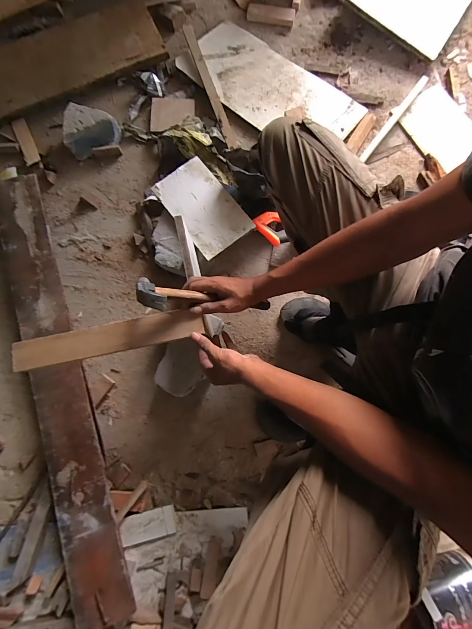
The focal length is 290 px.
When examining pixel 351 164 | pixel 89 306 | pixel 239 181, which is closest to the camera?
pixel 351 164

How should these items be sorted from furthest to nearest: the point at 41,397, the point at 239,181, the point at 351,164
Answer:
the point at 41,397 → the point at 239,181 → the point at 351,164

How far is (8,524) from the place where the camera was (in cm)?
71.8

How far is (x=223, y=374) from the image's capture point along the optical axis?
0.51 metres

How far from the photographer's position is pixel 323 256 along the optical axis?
400 mm

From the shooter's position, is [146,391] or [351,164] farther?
[146,391]

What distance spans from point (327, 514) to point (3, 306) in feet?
2.97

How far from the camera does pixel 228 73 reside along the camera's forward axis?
85.0 cm

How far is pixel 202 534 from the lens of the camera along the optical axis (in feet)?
2.21

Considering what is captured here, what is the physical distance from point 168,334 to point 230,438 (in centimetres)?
33.6

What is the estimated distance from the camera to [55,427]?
0.70 meters

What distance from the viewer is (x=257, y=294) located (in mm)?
502

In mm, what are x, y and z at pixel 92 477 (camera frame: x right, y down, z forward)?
(-303, 351, 669)

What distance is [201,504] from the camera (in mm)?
688

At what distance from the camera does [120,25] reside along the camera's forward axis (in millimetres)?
848

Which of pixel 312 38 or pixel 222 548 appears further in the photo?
pixel 312 38

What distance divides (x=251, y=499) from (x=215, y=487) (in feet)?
0.29

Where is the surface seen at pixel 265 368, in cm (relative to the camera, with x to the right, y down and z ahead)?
(5.2, 8.2, 44.8)

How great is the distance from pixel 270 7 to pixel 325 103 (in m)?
0.36

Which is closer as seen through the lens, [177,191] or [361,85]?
[177,191]

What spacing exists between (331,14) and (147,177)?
0.81 m

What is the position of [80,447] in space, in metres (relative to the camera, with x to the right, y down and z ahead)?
(-0.336, 0.292, 0.684)

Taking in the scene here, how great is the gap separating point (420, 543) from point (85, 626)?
69.0cm
